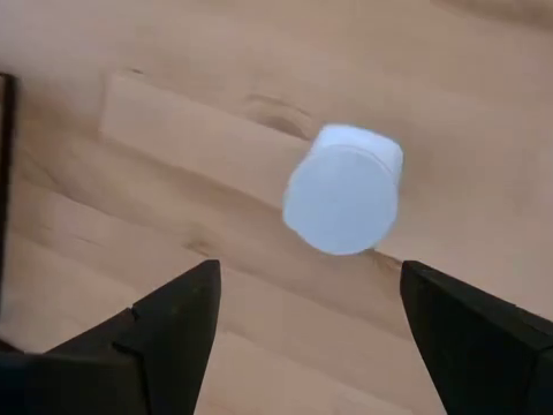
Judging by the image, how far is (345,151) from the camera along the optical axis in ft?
0.418

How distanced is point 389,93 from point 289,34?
6.3 cm

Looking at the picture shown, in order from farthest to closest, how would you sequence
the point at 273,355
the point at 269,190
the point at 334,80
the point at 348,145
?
the point at 273,355
the point at 269,190
the point at 334,80
the point at 348,145

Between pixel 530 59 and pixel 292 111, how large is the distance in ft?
0.390

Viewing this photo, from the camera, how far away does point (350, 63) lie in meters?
0.199

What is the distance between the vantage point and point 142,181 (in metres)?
0.246

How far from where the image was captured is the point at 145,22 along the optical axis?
0.729 feet

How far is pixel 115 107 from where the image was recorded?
9.41 inches

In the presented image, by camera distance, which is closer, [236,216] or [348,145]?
[348,145]

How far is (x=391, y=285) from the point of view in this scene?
0.217 meters

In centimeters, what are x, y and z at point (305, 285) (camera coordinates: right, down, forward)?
(1.8, 4.8, 23.1)

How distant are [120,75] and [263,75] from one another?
0.092 meters

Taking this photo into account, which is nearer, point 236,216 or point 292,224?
point 292,224

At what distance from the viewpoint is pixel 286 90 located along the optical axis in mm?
210

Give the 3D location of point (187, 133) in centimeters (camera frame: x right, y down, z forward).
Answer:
(-5.4, -4.5, 23.0)

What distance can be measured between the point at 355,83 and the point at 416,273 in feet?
0.436

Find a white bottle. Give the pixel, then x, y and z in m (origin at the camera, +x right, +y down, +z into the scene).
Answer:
[343, 189], at (0.023, -0.006, 0.130)

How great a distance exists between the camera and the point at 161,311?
0.239 feet
